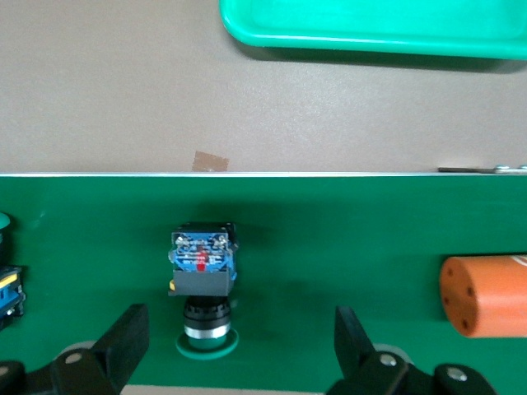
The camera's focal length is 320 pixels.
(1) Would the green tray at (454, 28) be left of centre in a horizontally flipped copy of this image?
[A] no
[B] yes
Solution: B
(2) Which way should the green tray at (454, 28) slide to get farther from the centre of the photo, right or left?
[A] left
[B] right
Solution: B
